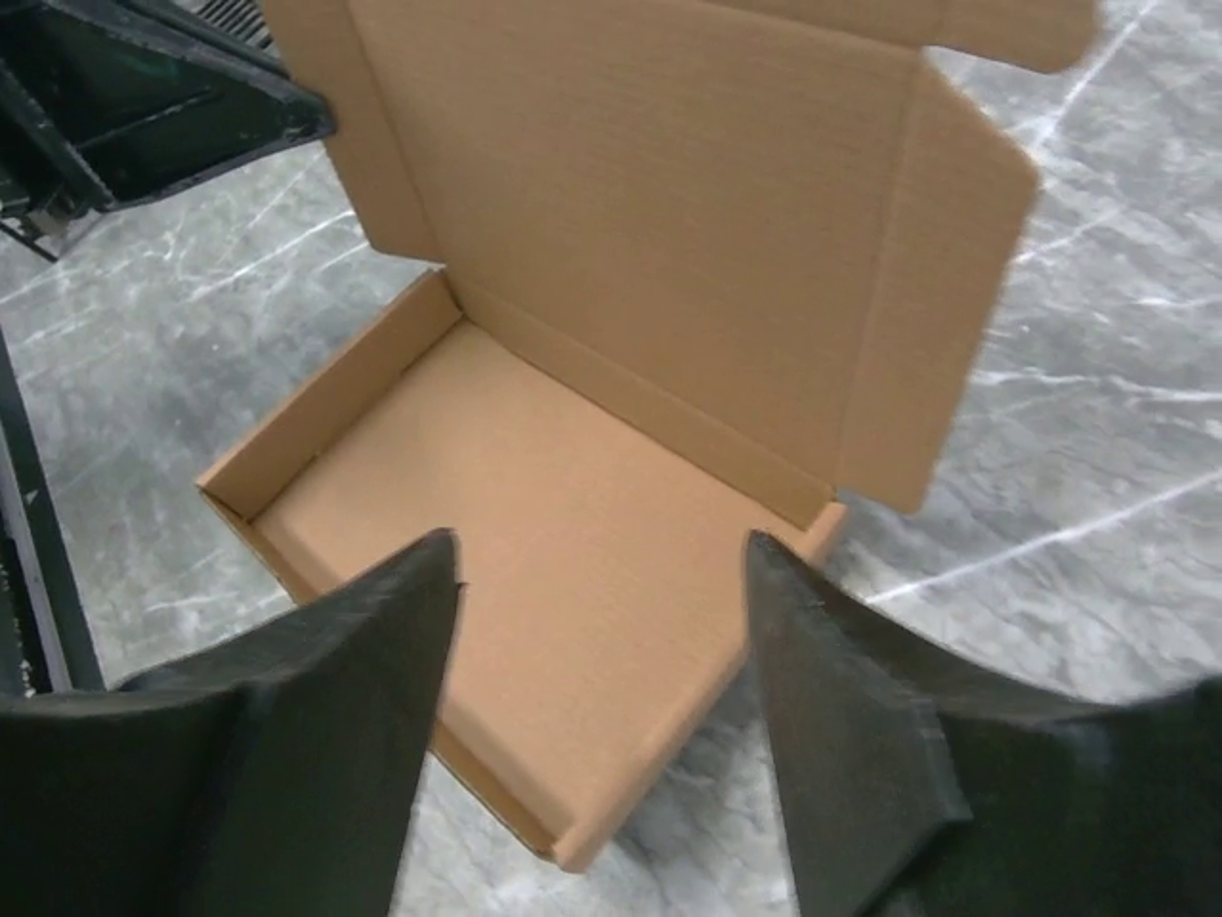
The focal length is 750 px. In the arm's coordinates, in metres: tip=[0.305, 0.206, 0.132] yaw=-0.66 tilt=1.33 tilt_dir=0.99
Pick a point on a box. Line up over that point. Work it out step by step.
Box: pixel (722, 228)
Where the gripper would land: (720, 652)
Error right in the picture ≈ 0.027 m
Error up in the picture ≈ 0.081 m
Picture right, in the arm's axes = (cos(yaw), sin(yaw)) = (cos(-0.66), sin(-0.66)) = (0.790, -0.613)
Picture up, in the arm's axes = (-sin(yaw), cos(yaw)) = (0.613, 0.790)
Move = error right · picture right + error up · picture up = 0.027 · (0.790, -0.613) + 0.081 · (0.613, 0.790) = (0.071, 0.047) m
Goal = tip + move = (0.305, 0.206) + (0.071, 0.047) = (0.376, 0.253) m
Distance to move = √(0.071² + 0.047²) = 0.085 m
Lined up before moving (within 0.02 m)? 0.085 ≥ 0.02, so no
